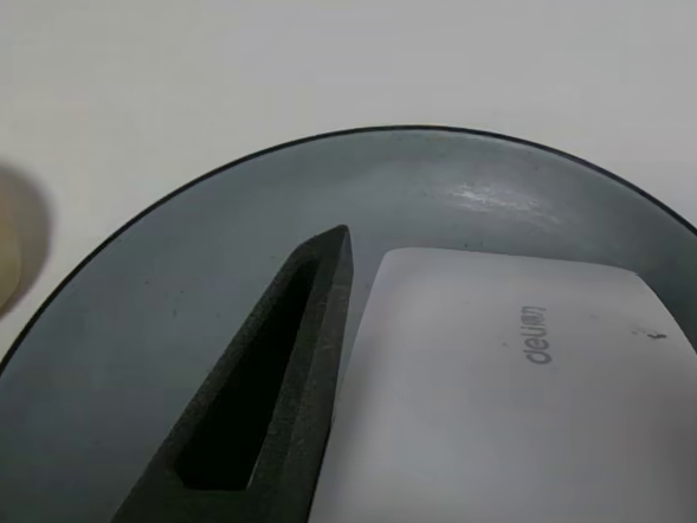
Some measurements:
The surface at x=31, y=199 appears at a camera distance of 26.9 centimeters.
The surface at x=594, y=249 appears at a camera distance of 23.5 centimeters.
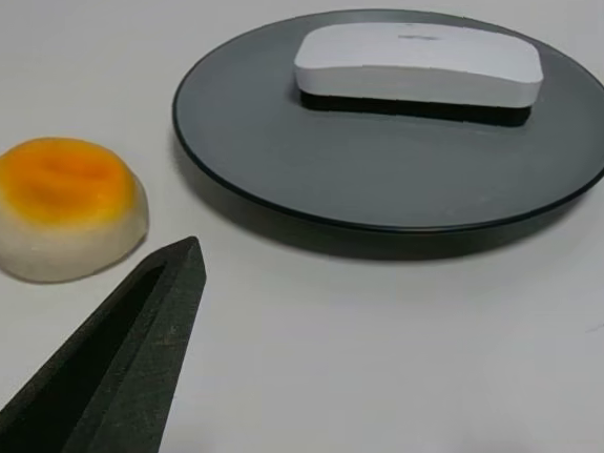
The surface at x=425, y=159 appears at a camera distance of 34.6 centimeters.
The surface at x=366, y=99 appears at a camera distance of 38.6 centimeters.
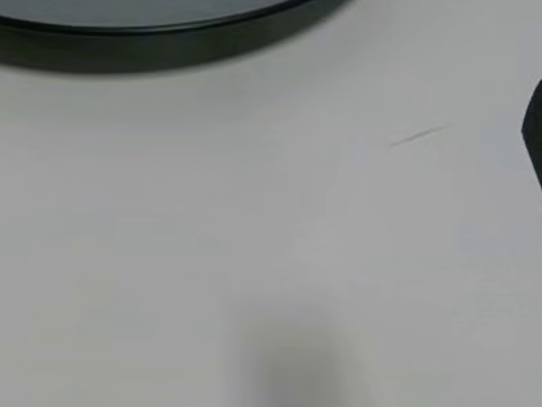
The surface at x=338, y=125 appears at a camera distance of 28.0 centimeters.
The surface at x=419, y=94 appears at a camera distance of 29.6 centimeters.
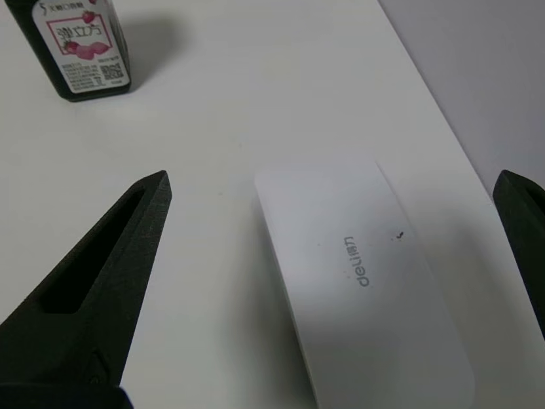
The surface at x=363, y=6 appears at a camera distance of 34.8 centimeters.
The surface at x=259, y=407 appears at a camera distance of 19.5 centimeters.
